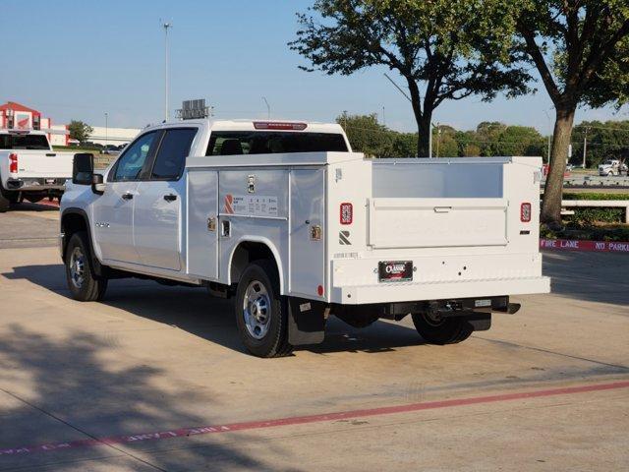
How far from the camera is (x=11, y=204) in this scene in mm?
29453

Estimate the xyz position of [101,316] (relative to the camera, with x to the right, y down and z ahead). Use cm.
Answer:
(-245, 92, 1157)

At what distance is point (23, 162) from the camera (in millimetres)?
27266

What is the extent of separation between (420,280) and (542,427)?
2022 mm

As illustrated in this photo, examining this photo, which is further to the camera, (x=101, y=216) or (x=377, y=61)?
(x=377, y=61)

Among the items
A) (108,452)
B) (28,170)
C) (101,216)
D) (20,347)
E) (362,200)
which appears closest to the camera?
(108,452)

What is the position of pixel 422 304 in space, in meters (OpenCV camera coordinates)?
(0.93, 0.59, 8.65)

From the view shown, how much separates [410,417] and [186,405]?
1671 mm

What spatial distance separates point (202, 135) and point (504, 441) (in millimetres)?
5083

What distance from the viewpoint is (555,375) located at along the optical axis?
28.6ft

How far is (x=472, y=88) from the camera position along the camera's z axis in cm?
3059

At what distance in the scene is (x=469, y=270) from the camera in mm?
8852

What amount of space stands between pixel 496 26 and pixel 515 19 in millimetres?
774

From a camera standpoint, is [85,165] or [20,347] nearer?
[20,347]

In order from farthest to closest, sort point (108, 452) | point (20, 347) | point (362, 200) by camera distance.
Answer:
point (20, 347), point (362, 200), point (108, 452)

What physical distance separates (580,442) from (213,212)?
442cm

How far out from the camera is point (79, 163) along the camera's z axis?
40.0 ft

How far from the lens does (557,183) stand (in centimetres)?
2595

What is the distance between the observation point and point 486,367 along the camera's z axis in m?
9.06

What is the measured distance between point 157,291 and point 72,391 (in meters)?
6.00

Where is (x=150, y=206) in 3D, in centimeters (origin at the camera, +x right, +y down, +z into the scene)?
(-176, -32, 1080)

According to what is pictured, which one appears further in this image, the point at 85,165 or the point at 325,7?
the point at 325,7

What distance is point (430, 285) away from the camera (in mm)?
8516
